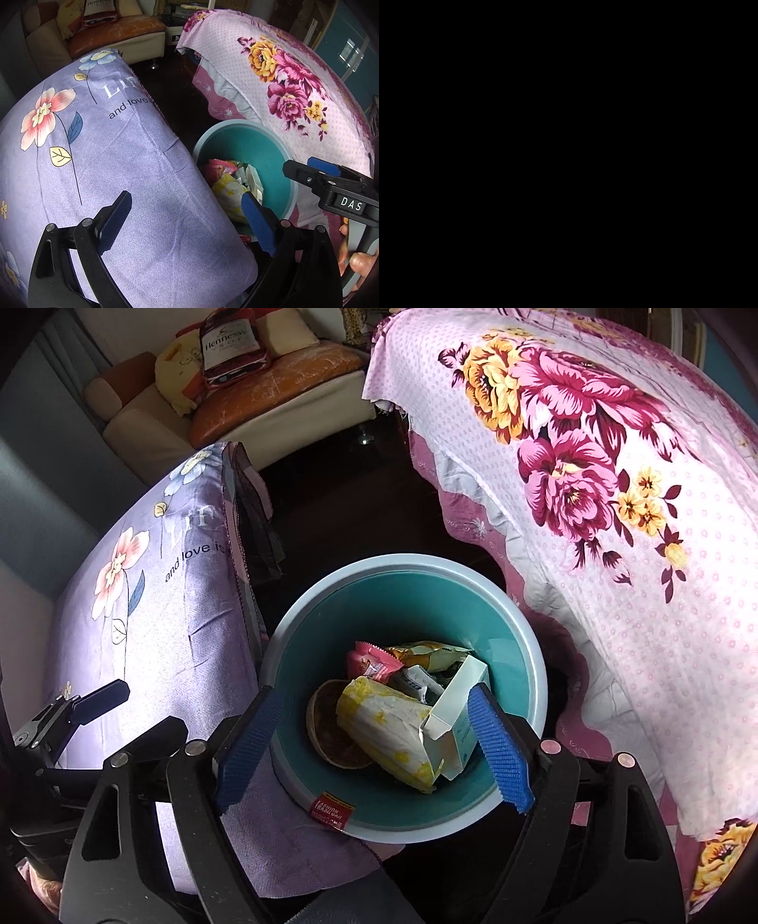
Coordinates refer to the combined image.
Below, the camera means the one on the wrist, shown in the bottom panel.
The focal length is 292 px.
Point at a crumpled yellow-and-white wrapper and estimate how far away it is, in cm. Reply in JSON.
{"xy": [384, 726], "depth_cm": 26.6}
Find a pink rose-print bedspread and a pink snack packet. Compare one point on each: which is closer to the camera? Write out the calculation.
Pink rose-print bedspread: at (616, 546), depth ≈ 17.4 cm
Pink snack packet: at (372, 663), depth ≈ 27.4 cm
Depths: 17.4 < 27.4
Answer: pink rose-print bedspread
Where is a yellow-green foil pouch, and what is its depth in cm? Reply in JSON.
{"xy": [427, 654], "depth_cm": 30.1}
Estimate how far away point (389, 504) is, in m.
0.908
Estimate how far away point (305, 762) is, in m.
0.233
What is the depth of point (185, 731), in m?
0.120
